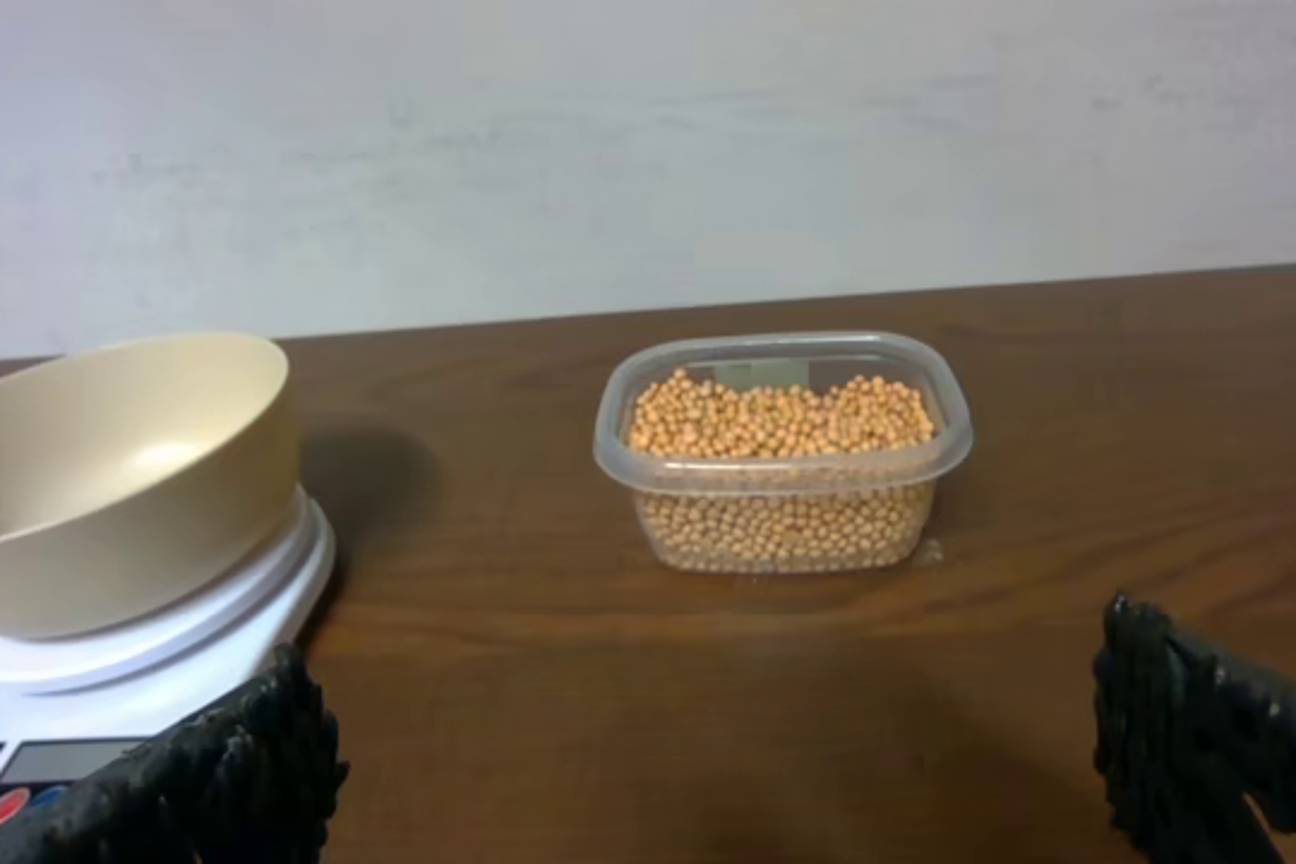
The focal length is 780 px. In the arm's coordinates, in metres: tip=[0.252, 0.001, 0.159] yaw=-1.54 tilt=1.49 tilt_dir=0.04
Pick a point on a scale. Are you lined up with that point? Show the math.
Scale: pixel (46, 706)
Going straight down, the gripper lands: below the picture
Gap right in the picture ~ -0.255 m
Gap up in the picture ~ 0.137 m
Picture right, in the arm's axes = (cos(yaw), sin(yaw)) = (cos(-1.54), sin(-1.54)) = (0.031, -1.000)
Picture up, in the arm's axes = (-sin(yaw), cos(yaw)) = (1.000, 0.031)
Move = gap right * picture right + gap up * picture up = -0.255 * (0.031, -1.000) + 0.137 * (1.000, 0.031) = (0.129, 0.259) m
Target = tip + move = (0.252, 0.001) + (0.129, 0.259) = (0.381, 0.260) m
Length of the move = sqrt(0.129**2 + 0.259**2) = 0.289 m
Lined up (within 0.02 m)? 0.289 >= 0.02, so no
